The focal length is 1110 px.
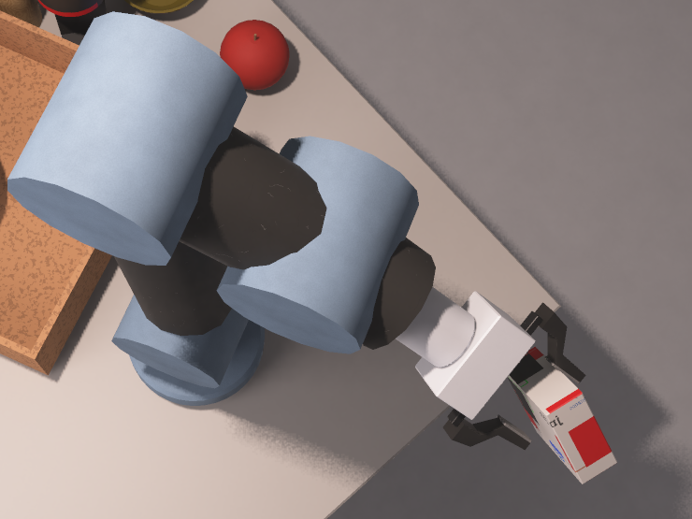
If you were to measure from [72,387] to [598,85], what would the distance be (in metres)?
1.201

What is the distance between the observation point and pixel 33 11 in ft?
3.801

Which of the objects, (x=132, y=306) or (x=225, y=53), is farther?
(x=225, y=53)

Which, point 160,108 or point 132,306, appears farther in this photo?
point 132,306

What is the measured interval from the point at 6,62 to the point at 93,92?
0.614 metres

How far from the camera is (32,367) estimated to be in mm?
1075

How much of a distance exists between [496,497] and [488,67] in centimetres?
73.8

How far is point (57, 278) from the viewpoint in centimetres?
111.0

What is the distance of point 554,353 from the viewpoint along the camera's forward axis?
0.813m

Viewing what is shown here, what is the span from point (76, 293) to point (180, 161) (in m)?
0.471

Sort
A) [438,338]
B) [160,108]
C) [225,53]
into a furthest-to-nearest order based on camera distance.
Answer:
[225,53] > [438,338] > [160,108]

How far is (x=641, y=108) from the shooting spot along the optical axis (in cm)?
194.4

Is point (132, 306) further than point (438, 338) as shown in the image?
Yes

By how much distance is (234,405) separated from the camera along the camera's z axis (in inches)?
42.98

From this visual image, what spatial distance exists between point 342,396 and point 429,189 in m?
0.242

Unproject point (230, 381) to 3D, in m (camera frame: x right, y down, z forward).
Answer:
(-0.111, 0.116, 1.063)

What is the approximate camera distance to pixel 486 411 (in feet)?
5.774

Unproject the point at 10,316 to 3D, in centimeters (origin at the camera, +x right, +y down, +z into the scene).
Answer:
(-33.1, 5.6, 109.4)

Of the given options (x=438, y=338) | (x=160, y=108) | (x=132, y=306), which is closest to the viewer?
(x=160, y=108)

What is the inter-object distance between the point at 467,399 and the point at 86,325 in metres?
0.469

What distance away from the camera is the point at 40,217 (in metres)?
0.667

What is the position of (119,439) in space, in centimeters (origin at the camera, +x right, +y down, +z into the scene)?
(-21.9, 17.4, 107.2)

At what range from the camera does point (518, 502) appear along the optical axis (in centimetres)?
172.2
